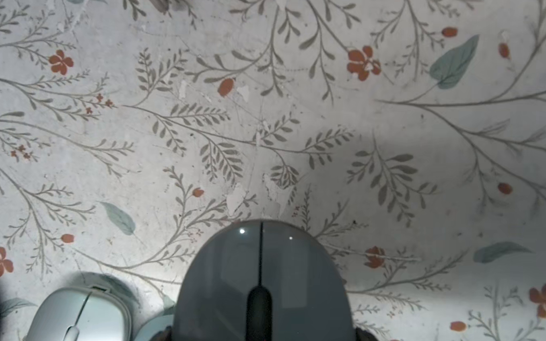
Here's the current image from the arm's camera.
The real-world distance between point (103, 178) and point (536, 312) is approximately twenty-six centimetres.
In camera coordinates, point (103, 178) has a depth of sixteen centimetres.
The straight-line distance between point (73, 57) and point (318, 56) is fifteen centimetres.
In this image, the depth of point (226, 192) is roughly sixteen centimetres.
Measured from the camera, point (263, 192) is sixteen centimetres away.
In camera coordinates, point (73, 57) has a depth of seventeen centimetres.
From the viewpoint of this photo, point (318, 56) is sixteen centimetres away.
